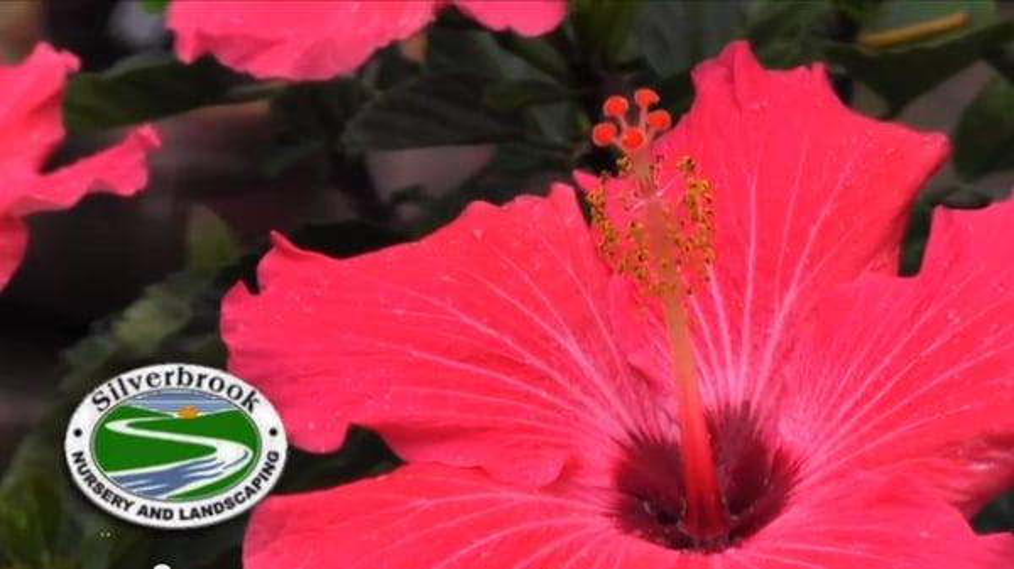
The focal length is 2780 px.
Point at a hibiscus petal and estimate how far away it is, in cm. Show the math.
Position in the image: (447, 345)
Edge pixels: (223, 331), (619, 355)
Span in the image = sqrt((619 - 223)^2 + (355 - 331)^2) = 397 px
Real span ≈ 6.5 cm
Depth = focal length * real span / span in the image = 2780 * 6.5 / 397 = 45.5 cm
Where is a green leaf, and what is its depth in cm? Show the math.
Position in the image: (142, 92)
Edge pixels: (65, 107), (269, 93)
Span in the image = sqrt((269 - 65)^2 + (107 - 93)^2) = 204 px
Real span ≈ 4.3 cm
Depth = focal length * real span / span in the image = 2780 * 4.3 / 204 = 58.6 cm
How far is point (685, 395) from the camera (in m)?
0.458
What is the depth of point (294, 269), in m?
0.455
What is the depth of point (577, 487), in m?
0.453
